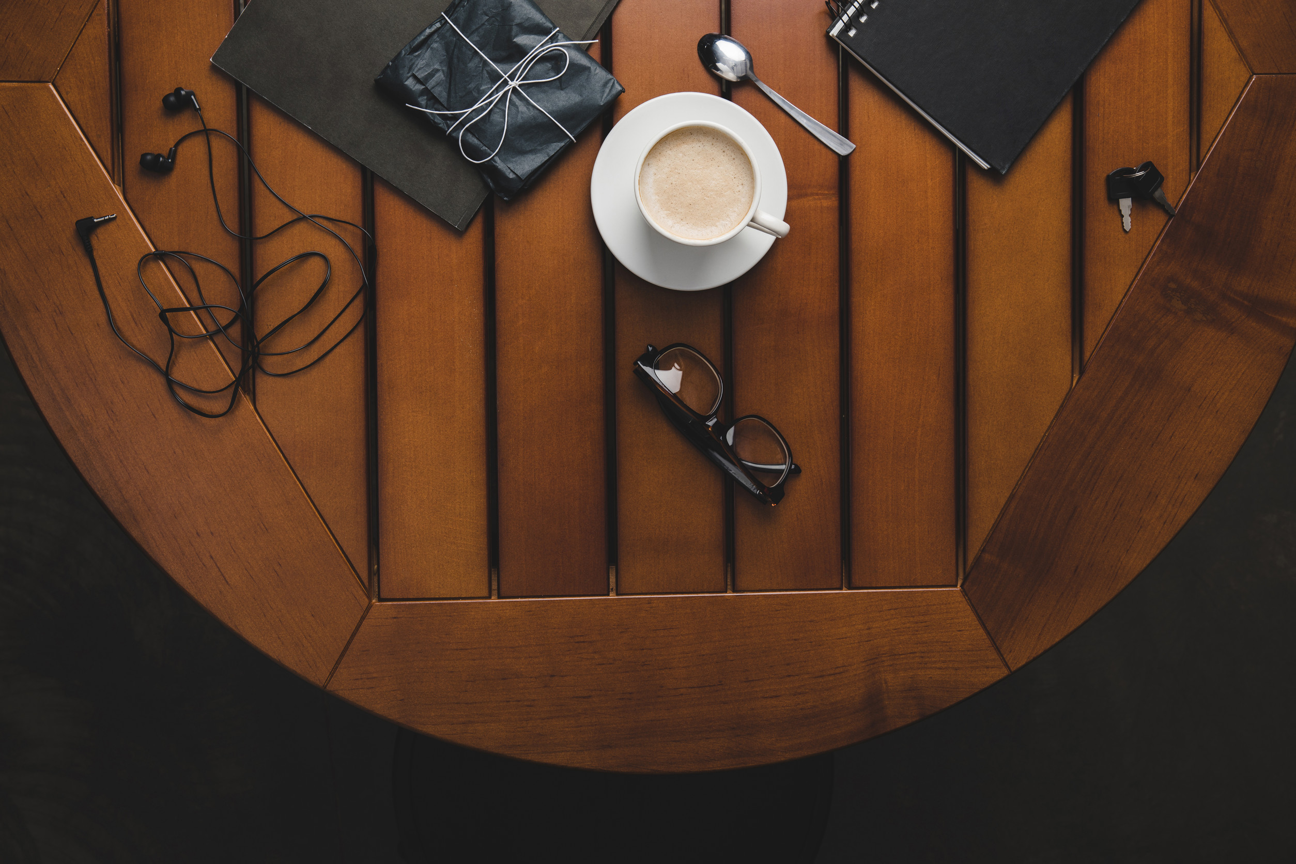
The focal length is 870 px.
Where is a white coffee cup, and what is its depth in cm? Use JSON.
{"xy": [752, 210], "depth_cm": 59.9}
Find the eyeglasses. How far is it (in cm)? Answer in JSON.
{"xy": [700, 418], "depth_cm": 64.0}
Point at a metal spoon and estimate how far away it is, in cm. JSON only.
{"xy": [740, 67], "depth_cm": 64.5}
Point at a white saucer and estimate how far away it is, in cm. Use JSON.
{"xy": [631, 220], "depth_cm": 63.9}
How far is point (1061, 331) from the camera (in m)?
0.656
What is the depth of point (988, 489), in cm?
65.8
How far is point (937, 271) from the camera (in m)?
0.657
